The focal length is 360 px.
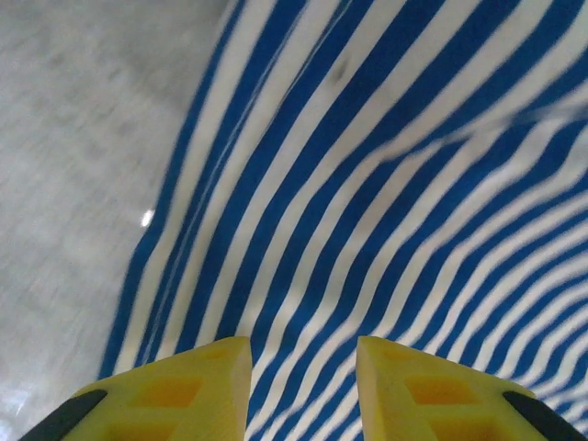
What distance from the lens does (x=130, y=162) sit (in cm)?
8.6

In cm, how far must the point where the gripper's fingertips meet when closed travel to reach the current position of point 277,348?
2.3

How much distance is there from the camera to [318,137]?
0.279 ft

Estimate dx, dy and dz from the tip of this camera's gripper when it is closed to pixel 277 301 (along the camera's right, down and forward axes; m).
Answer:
(-0.007, -0.011, 0.013)

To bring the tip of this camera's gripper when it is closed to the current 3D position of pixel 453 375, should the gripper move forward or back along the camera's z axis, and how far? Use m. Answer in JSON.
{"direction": "back", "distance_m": 0.024}

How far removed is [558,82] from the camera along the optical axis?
0.264 feet

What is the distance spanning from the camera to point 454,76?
80 millimetres

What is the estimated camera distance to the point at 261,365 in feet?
0.384

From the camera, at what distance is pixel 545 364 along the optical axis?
4.71 inches

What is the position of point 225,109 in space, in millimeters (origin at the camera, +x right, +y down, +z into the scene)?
(-17, -25, 82)

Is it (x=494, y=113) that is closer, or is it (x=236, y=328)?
(x=494, y=113)

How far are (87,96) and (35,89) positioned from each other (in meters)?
0.011

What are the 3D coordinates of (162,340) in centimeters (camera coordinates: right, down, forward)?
(-4.2, 3.7, 11.1)

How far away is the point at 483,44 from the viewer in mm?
77

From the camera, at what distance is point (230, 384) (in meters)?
0.070

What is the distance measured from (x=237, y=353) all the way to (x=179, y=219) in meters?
0.037

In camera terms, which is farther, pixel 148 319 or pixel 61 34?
pixel 148 319

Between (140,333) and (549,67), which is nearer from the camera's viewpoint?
(549,67)

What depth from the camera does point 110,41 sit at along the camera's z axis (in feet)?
0.246

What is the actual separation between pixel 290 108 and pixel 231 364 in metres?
0.057

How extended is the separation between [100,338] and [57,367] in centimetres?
2.1

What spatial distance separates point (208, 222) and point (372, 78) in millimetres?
53

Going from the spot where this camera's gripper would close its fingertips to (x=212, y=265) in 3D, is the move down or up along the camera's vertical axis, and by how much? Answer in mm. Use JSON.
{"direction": "up", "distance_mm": 23}

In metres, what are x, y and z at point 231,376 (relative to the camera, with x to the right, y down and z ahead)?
(-0.013, 0.031, 0.071)

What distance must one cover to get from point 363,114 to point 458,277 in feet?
0.182
